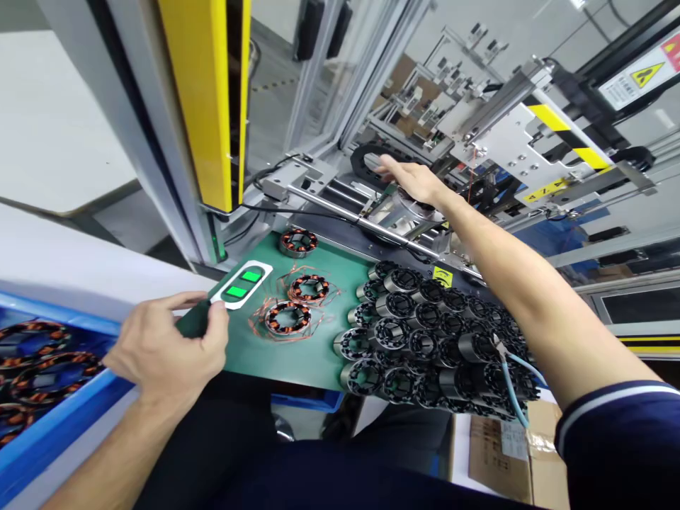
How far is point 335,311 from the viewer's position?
0.415 metres

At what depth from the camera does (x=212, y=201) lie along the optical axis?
1.044ft

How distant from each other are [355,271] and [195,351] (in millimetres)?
273

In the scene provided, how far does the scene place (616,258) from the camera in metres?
0.502

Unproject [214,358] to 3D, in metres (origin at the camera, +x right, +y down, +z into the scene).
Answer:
(-0.145, 0.167, 0.318)

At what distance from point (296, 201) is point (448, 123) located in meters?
0.373

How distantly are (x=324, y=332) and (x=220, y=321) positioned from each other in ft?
0.497

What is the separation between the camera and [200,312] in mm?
366

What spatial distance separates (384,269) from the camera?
1.487ft

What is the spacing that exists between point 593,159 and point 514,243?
0.379 meters

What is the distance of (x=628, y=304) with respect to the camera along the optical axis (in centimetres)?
109.4

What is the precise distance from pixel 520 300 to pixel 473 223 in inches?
6.06

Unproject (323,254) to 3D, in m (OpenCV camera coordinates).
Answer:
(-0.029, -0.002, 0.470)

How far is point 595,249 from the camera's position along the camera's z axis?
558mm

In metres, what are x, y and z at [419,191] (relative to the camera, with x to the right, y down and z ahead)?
(0.129, -0.140, 0.350)

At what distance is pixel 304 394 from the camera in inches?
45.98

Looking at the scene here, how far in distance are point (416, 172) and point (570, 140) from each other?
0.344 metres

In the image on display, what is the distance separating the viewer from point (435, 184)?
0.342 m
